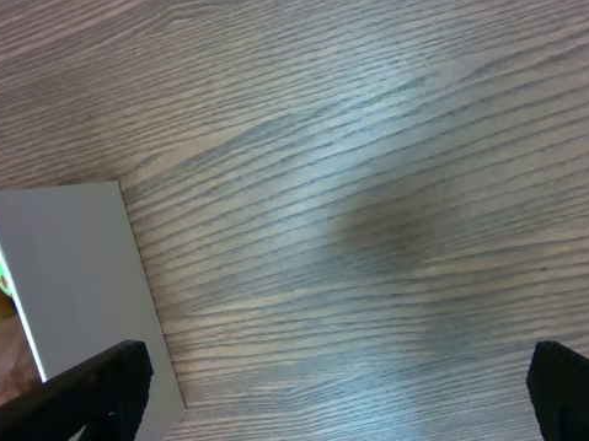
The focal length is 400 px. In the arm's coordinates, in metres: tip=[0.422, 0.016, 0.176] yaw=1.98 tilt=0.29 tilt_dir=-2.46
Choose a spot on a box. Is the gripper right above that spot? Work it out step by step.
Box: at (59, 227)
Spot straight below the gripper: (356, 230)
Gap right in the image ≈ -0.169 m
Gap up in the image ≈ 0.008 m
Image right, in the arm's axes = (cos(yaw), sin(yaw)) = (cos(1.98), sin(1.98)) = (-0.398, 0.917)
Image up, in the arm's axes = (-sin(yaw), cos(yaw)) = (-0.917, -0.398)
Move = gap right * image right + gap up * image up = -0.169 * (-0.398, 0.917) + 0.008 * (-0.917, -0.398) = (0.060, -0.158) m
Target = tip + move = (0.422, 0.016) + (0.060, -0.158) = (0.482, -0.142) m
Distance to move = sqrt(0.060^2 + (-0.158)^2) = 0.169 m
Lined up (within 0.02 m)? 0.169 >= 0.02, so no
